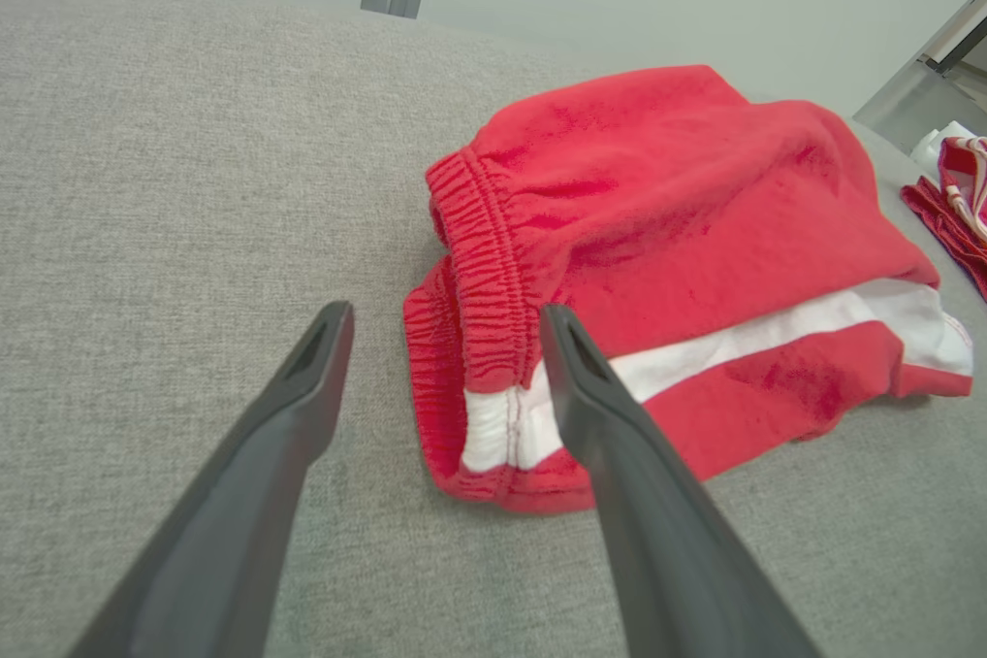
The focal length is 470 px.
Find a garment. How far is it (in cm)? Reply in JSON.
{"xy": [653, 203], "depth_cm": 13.7}
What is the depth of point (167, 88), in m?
0.211
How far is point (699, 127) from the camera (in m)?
0.178
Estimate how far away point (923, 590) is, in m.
0.176
